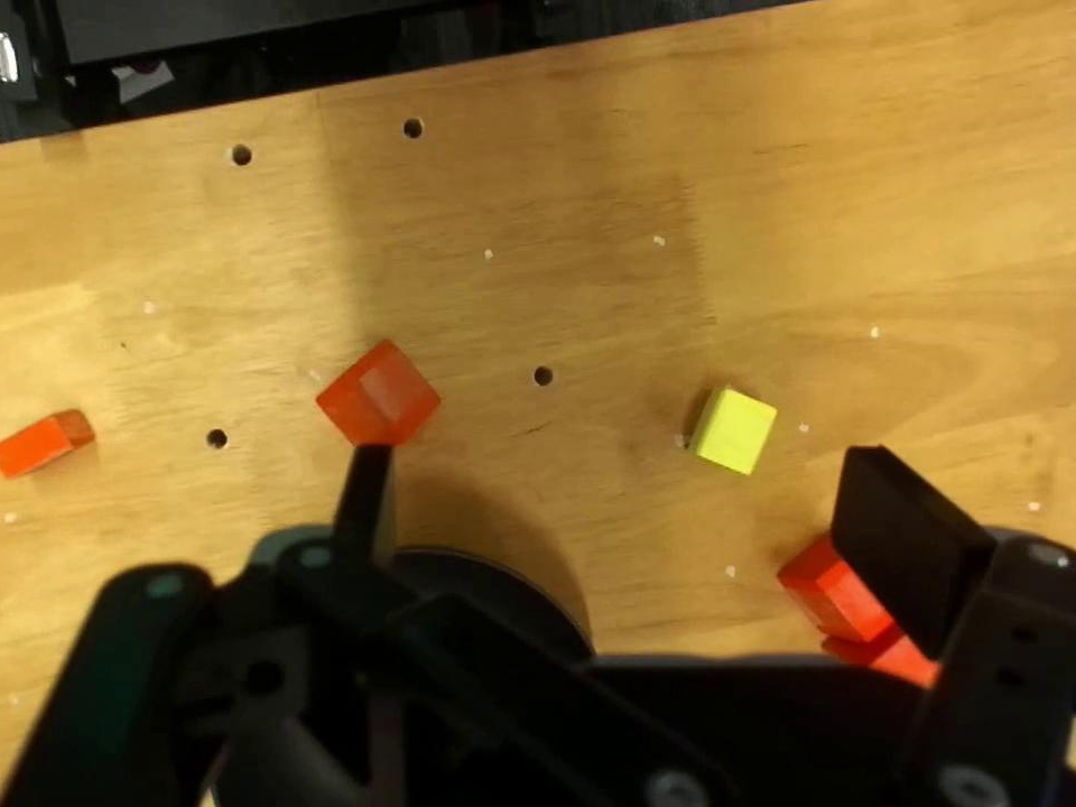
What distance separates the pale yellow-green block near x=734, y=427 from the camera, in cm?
38.1 centimetres
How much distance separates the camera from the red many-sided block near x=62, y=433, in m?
0.358 metres
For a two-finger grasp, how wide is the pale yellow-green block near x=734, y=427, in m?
0.032 metres
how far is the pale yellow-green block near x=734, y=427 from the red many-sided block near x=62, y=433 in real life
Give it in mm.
301 millimetres
